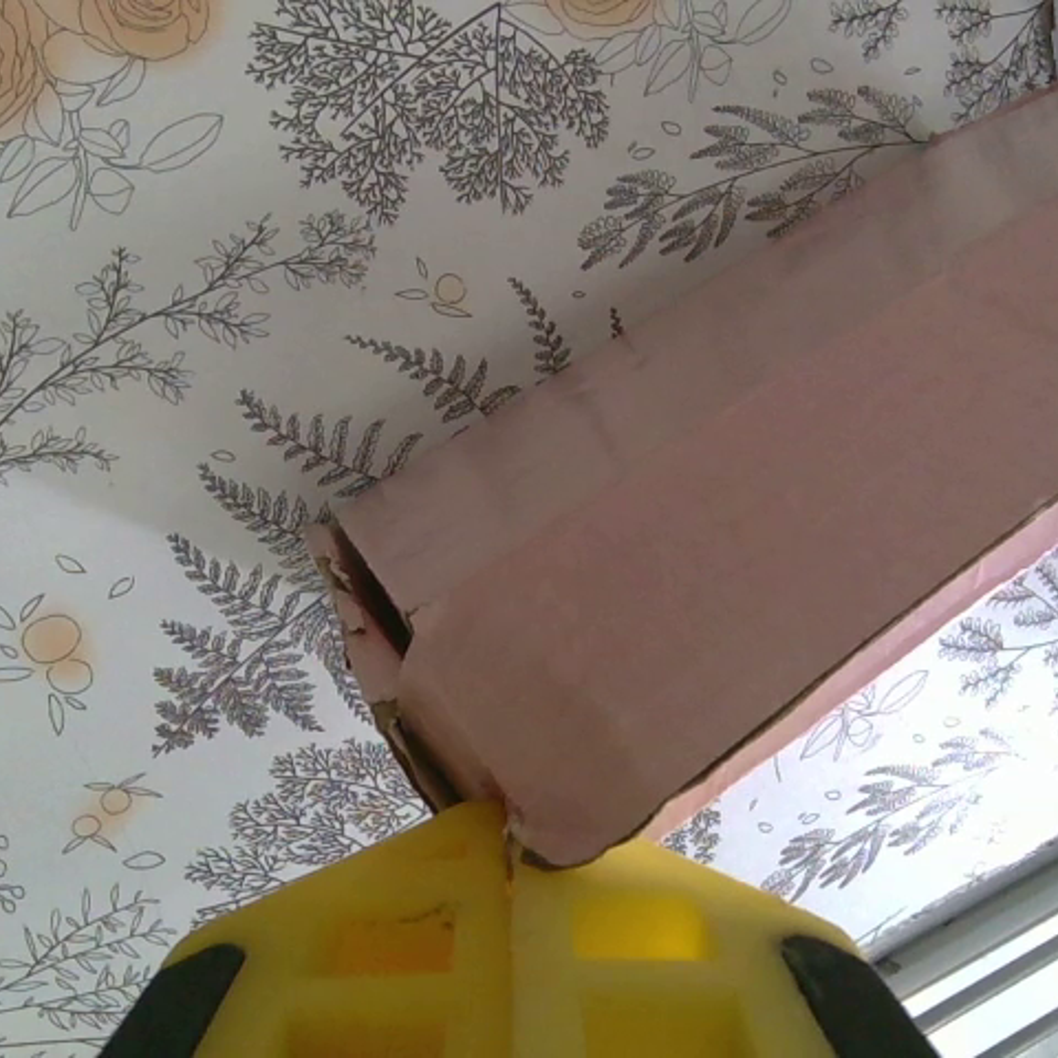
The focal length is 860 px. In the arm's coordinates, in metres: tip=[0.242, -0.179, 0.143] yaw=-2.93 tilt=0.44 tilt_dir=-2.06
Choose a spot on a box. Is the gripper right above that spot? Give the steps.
Box: pixel (629, 585)
Where the gripper would land: (359, 607)
Offset right in the picture ≈ 0.020 m
Offset up in the picture ≈ 0.025 m
Picture right, in the arm's axes = (cos(yaw), sin(yaw)) = (cos(-2.93), sin(-2.93)) = (-0.978, -0.210)
Picture up, in the arm's axes = (-sin(yaw), cos(yaw)) = (0.210, -0.978)
Move = offset right * picture right + offset up * picture up = 0.020 * (-0.978, -0.210) + 0.025 * (0.210, -0.978) = (-0.014, -0.029) m
Target = tip + move = (0.242, -0.179) + (-0.014, -0.029) = (0.228, -0.208) m
Length of the move = sqrt((-0.014)^2 + (-0.029)^2) = 0.032 m
Lined up (within 0.02 m)? 0.032 >= 0.02, so no
